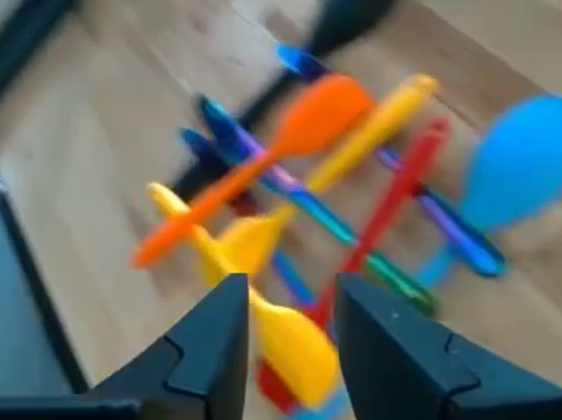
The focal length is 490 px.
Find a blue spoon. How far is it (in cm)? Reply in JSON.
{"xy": [533, 153], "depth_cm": 28.8}
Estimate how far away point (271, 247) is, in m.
0.342
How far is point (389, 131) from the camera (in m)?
0.322
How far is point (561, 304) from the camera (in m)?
0.271
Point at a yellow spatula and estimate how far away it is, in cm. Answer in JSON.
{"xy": [293, 341], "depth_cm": 30.6}
